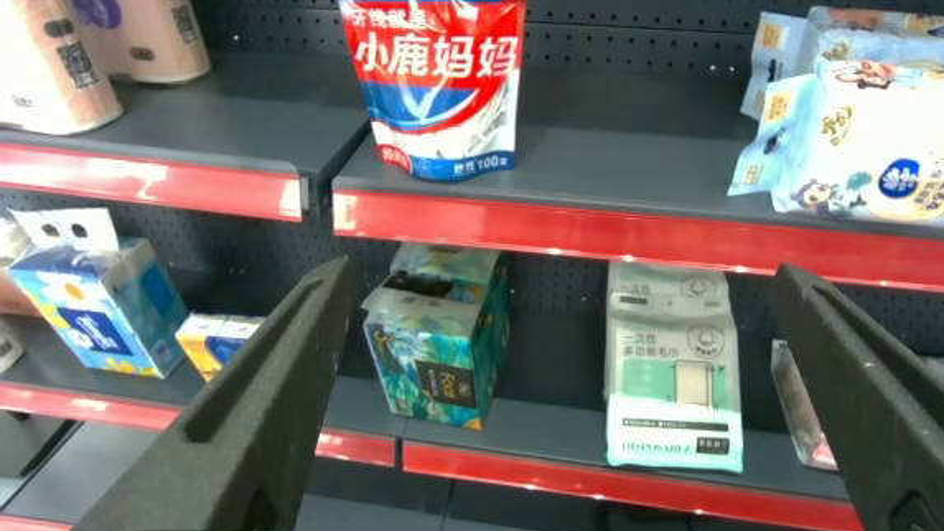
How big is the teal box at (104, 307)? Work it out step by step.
Physical size ≈ 16.9 cm
Edge pixels: (64, 341), (158, 264)
Size in the image = √((158 - 64)² + (341 - 264)²) = 122 px
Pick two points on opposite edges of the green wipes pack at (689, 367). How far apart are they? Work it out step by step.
Physical size ≈ 16.7 cm
Edge pixels: (607, 367), (737, 367)
Size in the image = 737 - 607 = 130 px
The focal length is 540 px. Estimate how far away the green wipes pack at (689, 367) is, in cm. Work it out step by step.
Distance from the camera = focal length · physical size / size in the image = 540 · 16.7 / 130 = 69.4 cm
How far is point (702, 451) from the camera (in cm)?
66.8
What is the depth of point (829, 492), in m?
0.668
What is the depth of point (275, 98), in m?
0.559
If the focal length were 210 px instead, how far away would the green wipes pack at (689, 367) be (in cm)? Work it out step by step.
Distance from the camera = focal length · physical size / size in the image = 210 · 16.7 / 130 = 27.0 cm
